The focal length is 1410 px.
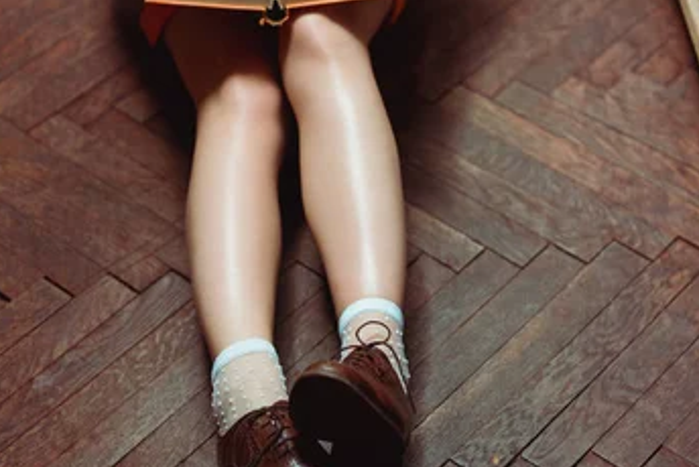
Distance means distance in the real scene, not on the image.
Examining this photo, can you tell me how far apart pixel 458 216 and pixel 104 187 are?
1.69 feet

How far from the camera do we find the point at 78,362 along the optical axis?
1.80 m

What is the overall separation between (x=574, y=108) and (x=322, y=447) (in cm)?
84

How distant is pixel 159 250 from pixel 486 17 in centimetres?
74

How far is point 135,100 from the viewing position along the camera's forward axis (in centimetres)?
220

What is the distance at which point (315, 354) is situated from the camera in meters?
1.80

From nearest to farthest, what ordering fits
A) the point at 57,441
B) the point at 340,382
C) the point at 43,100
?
1. the point at 340,382
2. the point at 57,441
3. the point at 43,100

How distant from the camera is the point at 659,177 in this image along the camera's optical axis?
2054mm

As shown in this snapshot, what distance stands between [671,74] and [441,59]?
36 centimetres

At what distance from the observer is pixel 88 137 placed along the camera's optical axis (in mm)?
2140

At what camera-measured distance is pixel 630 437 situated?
1703 mm

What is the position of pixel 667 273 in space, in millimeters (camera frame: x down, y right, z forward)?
(53, 427, 1910)

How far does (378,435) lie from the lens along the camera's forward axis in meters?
1.52

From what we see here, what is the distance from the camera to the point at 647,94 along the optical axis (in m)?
2.20

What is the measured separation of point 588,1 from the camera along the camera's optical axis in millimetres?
2385

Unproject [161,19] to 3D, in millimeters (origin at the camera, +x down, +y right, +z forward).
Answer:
(-295, -259, 1940)

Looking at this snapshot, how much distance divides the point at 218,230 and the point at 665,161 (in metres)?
0.72

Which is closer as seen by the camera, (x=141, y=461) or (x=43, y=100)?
(x=141, y=461)

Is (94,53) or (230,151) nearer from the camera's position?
(230,151)

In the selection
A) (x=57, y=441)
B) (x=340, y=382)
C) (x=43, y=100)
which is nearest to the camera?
(x=340, y=382)

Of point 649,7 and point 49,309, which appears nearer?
point 49,309

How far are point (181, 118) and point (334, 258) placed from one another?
541 mm

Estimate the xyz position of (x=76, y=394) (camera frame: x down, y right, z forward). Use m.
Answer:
(0.20, -0.34, 1.76)
